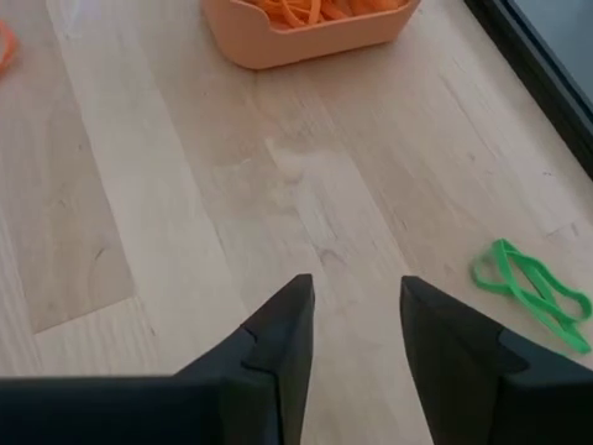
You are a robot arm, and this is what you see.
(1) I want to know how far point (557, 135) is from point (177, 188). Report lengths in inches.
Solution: approximately 10 inches
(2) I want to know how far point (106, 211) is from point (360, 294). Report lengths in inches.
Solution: approximately 6 inches
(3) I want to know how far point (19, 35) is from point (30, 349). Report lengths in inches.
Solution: approximately 7 inches
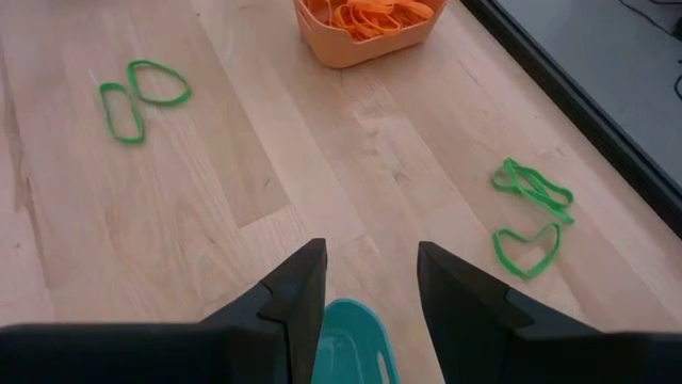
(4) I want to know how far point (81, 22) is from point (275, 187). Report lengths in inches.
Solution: approximately 11 inches
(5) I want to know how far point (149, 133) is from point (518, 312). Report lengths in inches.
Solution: approximately 13 inches
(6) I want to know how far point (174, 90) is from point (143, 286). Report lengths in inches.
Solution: approximately 7 inches
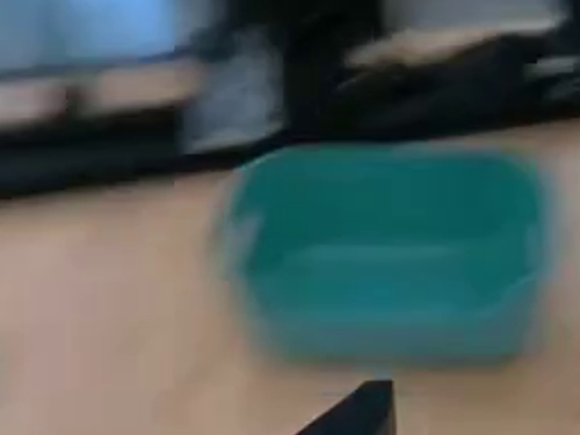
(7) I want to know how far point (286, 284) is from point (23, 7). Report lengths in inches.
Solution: approximately 124 inches
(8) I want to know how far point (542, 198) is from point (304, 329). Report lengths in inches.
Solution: approximately 5 inches
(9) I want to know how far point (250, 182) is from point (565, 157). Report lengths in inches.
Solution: approximately 9 inches
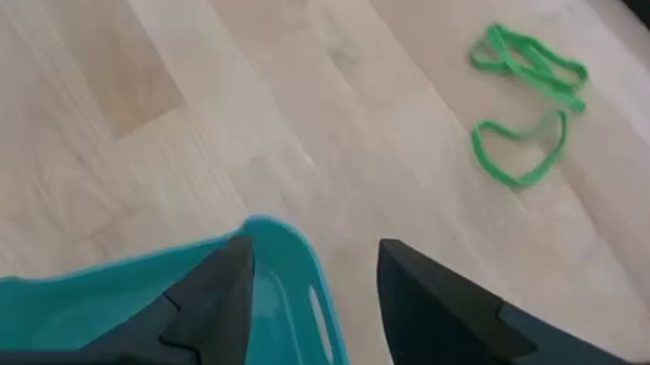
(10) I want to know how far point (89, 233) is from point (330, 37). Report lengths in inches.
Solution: approximately 7 inches
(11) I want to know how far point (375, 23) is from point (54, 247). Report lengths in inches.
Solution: approximately 9 inches
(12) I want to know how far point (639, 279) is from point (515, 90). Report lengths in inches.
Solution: approximately 5 inches
